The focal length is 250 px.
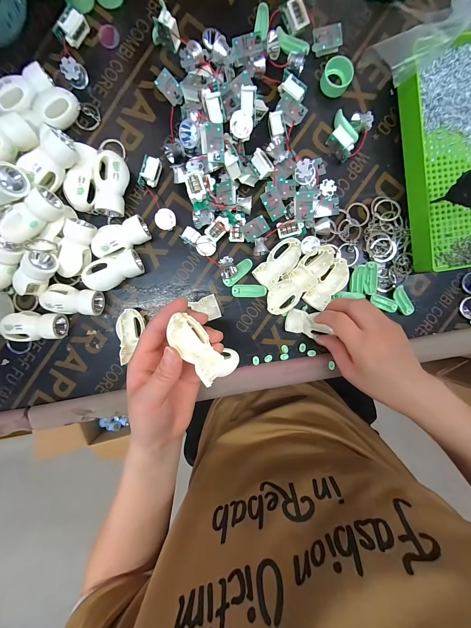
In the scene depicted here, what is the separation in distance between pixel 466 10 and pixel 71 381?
22.16 inches

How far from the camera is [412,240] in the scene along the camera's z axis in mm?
305

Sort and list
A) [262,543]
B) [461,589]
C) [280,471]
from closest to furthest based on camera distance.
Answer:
[461,589]
[262,543]
[280,471]

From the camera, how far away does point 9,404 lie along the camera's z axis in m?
0.312

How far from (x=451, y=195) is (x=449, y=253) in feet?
0.261

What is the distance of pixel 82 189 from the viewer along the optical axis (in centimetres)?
27.2

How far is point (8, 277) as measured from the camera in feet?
0.906

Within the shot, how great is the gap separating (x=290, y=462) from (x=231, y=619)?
13.3 centimetres

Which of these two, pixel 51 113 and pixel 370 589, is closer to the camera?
pixel 370 589

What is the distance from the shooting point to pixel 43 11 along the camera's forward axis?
28.1 centimetres

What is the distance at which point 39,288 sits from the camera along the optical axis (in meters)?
0.284

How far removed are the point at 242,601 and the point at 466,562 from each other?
15.0 centimetres

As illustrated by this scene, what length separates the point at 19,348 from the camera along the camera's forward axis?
0.307 m

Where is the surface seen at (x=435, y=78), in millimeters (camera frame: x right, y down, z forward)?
(221, -260, 275)

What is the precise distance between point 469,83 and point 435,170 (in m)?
0.091

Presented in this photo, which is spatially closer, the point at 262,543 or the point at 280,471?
the point at 262,543

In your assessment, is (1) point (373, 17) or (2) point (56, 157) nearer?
(2) point (56, 157)

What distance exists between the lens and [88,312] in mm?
286

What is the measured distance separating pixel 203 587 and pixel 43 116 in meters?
0.458

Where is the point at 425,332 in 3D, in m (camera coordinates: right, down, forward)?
(0.247, 0.024, 0.325)

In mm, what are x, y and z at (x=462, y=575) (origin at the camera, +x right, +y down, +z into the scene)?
(142, 163, 155)

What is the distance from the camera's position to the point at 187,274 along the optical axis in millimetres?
311

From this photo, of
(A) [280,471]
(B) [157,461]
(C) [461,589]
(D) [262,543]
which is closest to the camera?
(C) [461,589]
